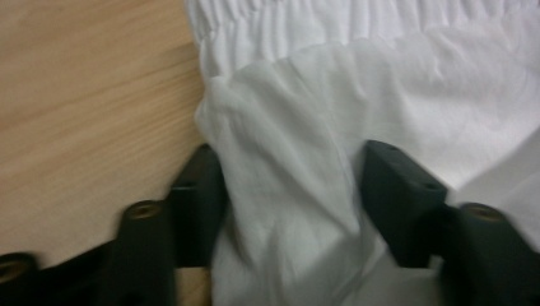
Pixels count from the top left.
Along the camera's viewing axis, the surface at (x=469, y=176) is 10 cm out.
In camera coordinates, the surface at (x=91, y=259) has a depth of 7 cm.
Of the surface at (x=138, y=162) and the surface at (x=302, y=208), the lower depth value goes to the surface at (x=302, y=208).
